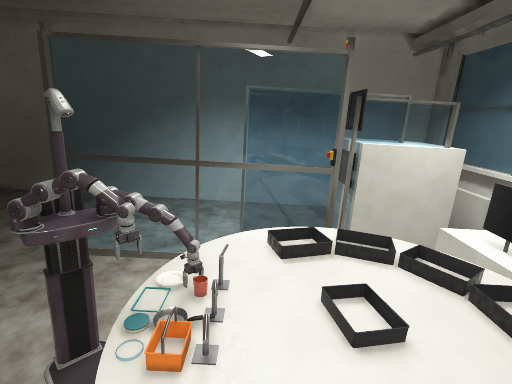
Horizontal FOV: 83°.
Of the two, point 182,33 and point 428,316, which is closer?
point 428,316

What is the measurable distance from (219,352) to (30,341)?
2.07 metres

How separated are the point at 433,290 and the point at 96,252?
3.73 m

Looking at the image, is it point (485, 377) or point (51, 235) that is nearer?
point (485, 377)

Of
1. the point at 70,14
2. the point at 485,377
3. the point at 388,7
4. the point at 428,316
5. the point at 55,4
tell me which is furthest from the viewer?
the point at 70,14

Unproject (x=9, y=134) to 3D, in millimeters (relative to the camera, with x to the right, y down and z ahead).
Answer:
(-5219, -1217, 6112)

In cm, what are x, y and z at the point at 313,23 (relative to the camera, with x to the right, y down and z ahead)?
(107.2, -314.0, 538.0)

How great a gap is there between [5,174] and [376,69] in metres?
8.19

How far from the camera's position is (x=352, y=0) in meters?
4.26

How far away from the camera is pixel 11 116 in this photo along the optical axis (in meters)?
6.02

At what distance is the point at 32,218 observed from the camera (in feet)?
4.72

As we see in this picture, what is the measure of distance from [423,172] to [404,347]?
3.24 m

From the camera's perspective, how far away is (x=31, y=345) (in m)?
2.31

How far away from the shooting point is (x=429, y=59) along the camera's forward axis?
18.757 ft

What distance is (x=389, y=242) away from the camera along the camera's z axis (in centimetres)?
234.8

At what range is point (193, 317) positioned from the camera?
1380 millimetres

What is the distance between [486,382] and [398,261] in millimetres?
1029

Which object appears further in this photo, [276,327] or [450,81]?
[450,81]

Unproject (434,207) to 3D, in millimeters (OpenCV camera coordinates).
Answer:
(2529, 220, 4090)

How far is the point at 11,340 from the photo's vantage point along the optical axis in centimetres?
234.2

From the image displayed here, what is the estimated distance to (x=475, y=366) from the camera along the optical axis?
49.04 inches

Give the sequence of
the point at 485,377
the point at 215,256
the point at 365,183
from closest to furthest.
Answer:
the point at 485,377
the point at 215,256
the point at 365,183

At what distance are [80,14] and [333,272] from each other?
21.641 feet
